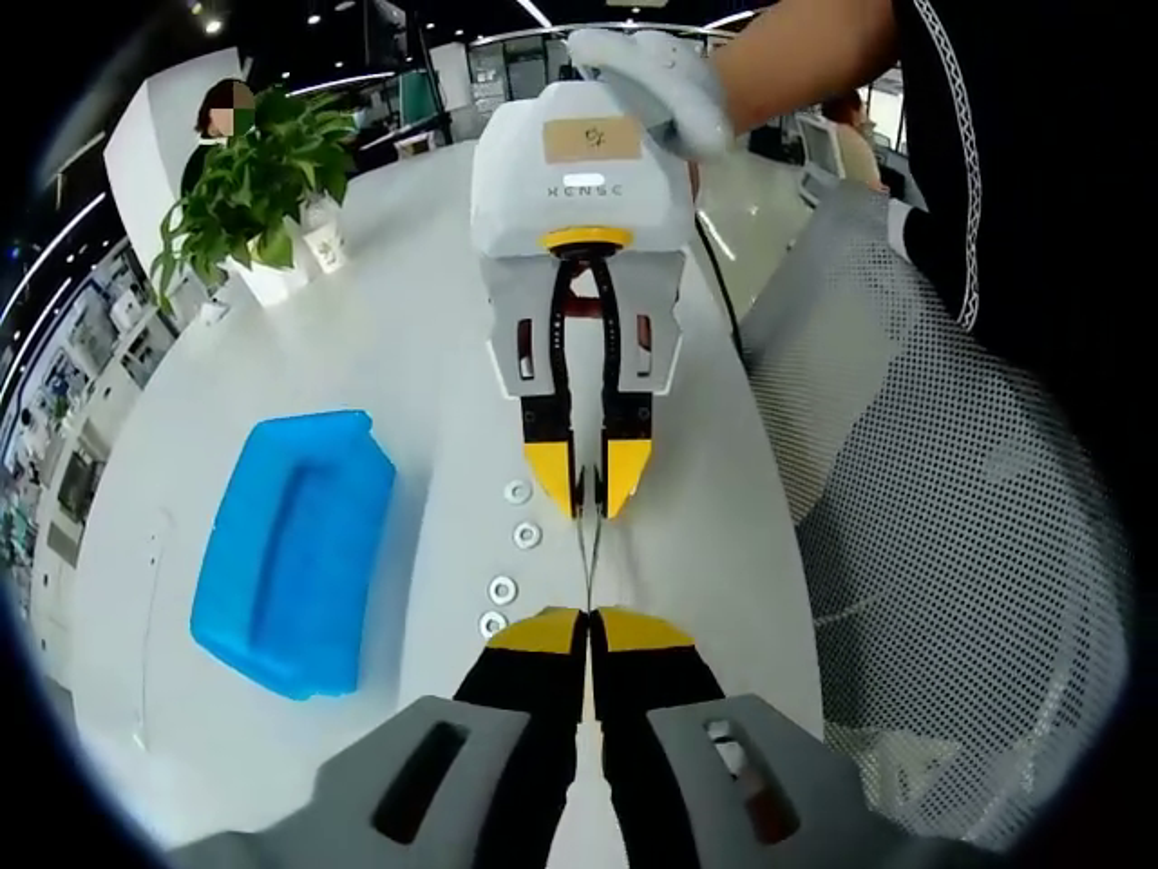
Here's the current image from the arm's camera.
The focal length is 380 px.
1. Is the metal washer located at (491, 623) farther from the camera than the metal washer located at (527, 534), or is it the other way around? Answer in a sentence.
Of the metal washer located at (491, 623) and the metal washer located at (527, 534), the one sitting further away is the metal washer located at (527, 534).
